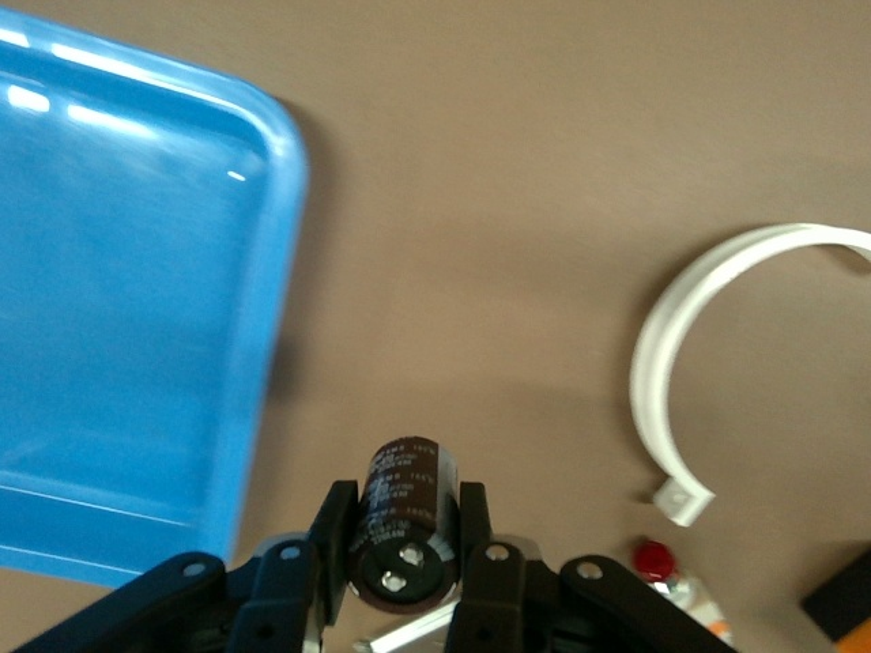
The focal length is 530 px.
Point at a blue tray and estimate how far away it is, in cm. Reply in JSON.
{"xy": [153, 170], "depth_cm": 25.0}
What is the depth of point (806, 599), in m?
0.336
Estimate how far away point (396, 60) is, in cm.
24.3
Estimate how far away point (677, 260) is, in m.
0.274
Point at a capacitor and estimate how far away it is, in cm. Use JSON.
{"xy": [403, 565], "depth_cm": 13.4}
